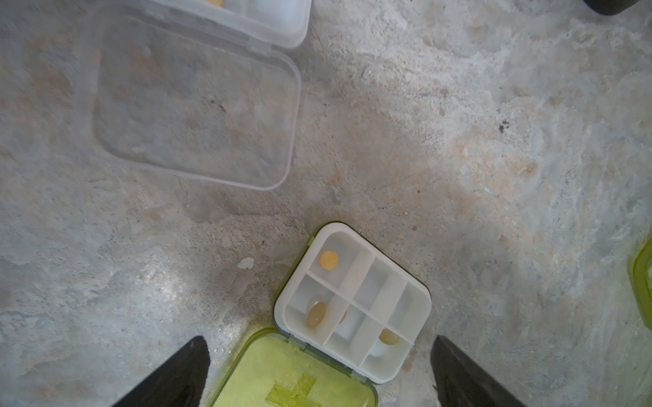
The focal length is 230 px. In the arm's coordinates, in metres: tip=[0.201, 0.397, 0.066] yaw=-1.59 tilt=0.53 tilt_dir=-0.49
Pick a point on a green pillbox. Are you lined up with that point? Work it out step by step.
Green pillbox: pixel (354, 306)
Going straight down, the gripper lands at: (296, 300)
Offset right in the picture ≈ 0.040 m
Offset up in the picture ≈ -0.007 m
Picture right, in the arm's axes = (cos(yaw), sin(yaw)) = (cos(-1.59), sin(-1.59)) = (-0.019, -1.000)
Picture up, in the arm's axes = (-sin(yaw), cos(yaw)) = (1.000, -0.019)
Move = offset right · picture right + offset up · picture up = 0.040 · (-0.019, -1.000) + (-0.007) · (1.000, -0.019) = (-0.008, -0.040) m
Goal = tip + move = (0.201, 0.397) + (-0.008, -0.040) = (0.193, 0.357) m
Distance to move = √((-0.008)² + (-0.040)²) = 0.041 m
Lined up (within 0.02 m)? 0.041 ≥ 0.02, so no
